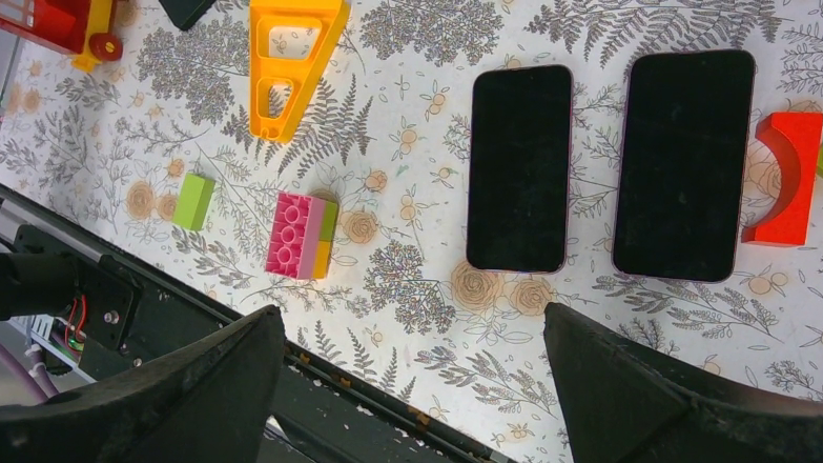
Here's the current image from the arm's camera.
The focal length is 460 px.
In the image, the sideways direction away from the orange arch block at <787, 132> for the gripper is left.
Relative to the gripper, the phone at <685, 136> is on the right.
